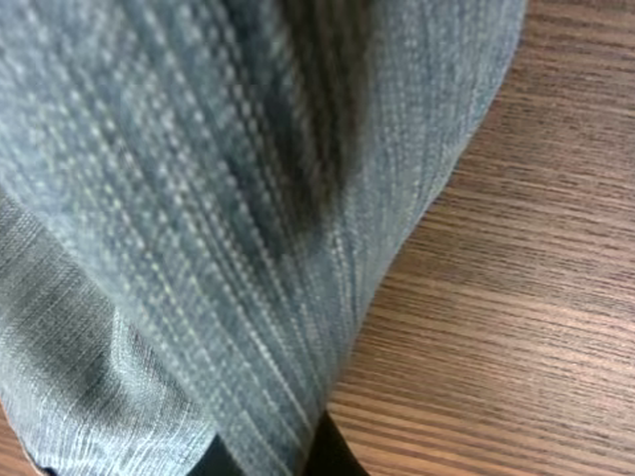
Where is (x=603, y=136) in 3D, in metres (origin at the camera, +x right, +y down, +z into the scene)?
(0.061, -0.022, 0.096)

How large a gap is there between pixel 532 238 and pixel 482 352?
0.036 m

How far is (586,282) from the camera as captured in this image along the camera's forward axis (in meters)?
0.111

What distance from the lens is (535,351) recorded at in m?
0.122

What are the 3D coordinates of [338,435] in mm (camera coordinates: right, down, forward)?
(3, 30, 66)

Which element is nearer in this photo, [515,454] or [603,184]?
[603,184]

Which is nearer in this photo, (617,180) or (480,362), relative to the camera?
(617,180)

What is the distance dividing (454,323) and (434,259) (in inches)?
0.82

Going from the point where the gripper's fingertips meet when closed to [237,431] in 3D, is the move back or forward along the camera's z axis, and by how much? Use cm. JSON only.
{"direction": "back", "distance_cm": 3.0}

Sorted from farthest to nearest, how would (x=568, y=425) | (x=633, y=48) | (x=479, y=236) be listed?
(x=568, y=425)
(x=479, y=236)
(x=633, y=48)

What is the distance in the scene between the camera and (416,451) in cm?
14.6

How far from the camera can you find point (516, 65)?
0.302ft

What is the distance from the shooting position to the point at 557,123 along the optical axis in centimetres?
9.6

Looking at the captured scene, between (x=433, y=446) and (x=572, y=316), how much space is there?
0.062 m

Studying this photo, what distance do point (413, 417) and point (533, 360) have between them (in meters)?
0.041

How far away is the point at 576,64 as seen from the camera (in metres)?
0.090

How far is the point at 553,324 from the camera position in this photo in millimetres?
117

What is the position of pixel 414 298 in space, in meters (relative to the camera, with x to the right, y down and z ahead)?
(0.026, 0.016, 0.120)

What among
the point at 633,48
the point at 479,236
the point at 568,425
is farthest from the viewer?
the point at 568,425

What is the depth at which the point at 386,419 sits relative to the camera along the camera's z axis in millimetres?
141

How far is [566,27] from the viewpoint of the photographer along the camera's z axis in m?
0.088

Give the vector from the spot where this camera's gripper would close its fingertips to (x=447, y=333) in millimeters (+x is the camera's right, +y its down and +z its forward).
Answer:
(44, -8, 29)

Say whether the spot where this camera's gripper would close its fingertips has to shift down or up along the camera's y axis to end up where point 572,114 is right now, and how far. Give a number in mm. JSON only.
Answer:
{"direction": "up", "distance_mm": 61}

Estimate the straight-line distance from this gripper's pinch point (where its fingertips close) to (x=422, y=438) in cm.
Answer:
7.0

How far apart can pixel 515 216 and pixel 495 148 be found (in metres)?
0.018

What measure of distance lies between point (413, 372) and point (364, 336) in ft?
0.062
